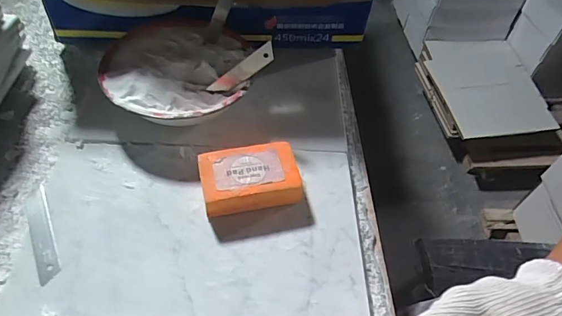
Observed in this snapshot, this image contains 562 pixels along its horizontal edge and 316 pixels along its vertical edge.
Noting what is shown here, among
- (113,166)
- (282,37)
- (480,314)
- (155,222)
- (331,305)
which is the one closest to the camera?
(480,314)

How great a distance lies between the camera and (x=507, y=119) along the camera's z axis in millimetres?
1540

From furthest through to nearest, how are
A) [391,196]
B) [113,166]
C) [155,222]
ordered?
[391,196], [113,166], [155,222]

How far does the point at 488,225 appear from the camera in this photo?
124.9 centimetres

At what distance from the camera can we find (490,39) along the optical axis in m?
1.676

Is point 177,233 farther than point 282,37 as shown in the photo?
No

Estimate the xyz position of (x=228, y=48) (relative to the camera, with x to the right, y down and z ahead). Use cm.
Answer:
(-6.1, -12.7, 48.7)

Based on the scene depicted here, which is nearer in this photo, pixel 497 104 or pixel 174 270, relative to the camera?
pixel 174 270

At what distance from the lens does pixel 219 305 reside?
0.343 metres

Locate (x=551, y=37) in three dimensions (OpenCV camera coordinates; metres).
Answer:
(0.960, -0.428, 1.501)

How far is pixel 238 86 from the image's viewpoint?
1.475 feet

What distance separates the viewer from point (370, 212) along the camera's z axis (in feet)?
1.407

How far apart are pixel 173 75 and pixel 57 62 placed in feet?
0.688

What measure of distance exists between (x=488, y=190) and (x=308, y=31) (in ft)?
3.813

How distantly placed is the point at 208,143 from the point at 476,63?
1439 millimetres

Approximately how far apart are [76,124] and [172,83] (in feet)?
0.390

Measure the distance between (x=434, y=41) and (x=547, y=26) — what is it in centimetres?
38.9

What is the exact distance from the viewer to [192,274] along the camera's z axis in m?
0.357

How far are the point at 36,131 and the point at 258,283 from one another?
314mm

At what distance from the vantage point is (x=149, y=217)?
389mm

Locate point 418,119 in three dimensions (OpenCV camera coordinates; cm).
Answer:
(54.4, -15.2, 165.5)

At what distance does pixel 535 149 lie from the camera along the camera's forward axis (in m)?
1.422

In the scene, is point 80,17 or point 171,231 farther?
point 80,17
